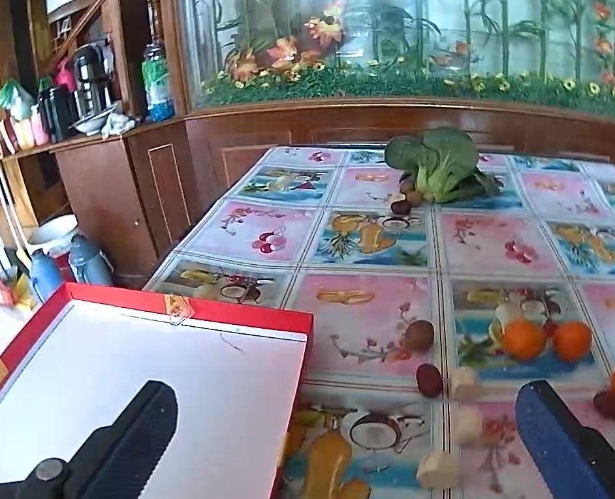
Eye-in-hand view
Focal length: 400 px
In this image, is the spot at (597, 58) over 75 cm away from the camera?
Yes.
